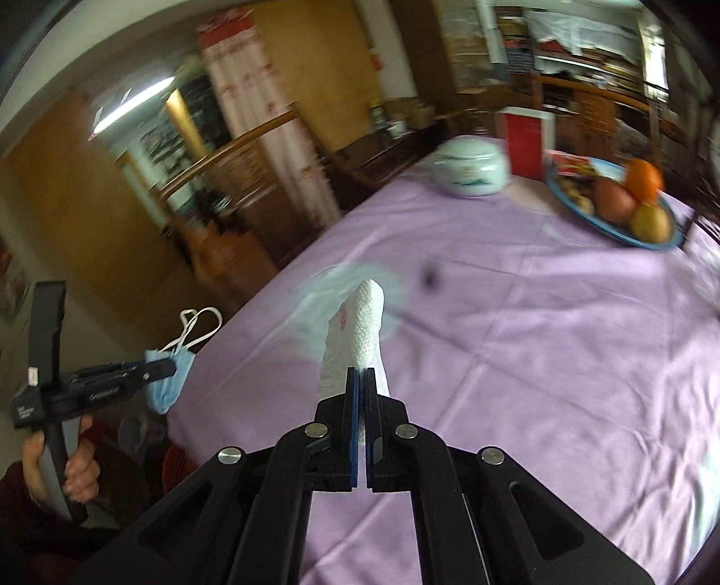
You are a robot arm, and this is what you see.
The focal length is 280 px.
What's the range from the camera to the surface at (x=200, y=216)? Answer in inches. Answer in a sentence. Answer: The distance from the camera to the surface at (x=200, y=216) is 138.7 inches.
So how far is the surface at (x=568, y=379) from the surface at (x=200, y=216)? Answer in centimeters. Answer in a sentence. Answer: The direct distance between the surface at (x=568, y=379) and the surface at (x=200, y=216) works out to 449.6 centimeters.
